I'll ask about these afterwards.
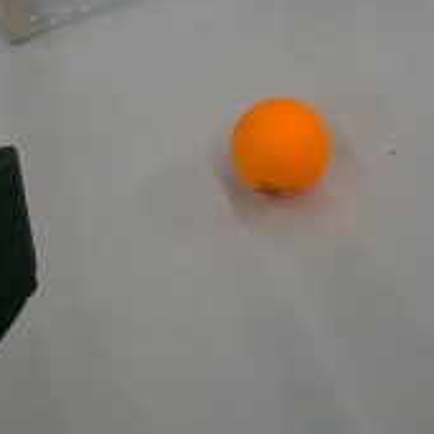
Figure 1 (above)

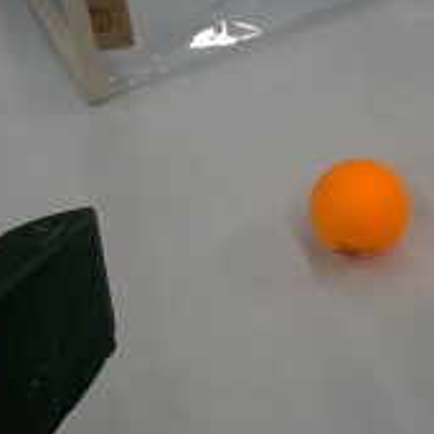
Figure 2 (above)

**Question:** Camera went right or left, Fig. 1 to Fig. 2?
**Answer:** Left.

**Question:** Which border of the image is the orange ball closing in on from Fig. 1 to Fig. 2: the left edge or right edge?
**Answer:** Right edge.

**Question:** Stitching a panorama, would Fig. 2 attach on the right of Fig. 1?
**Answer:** No.

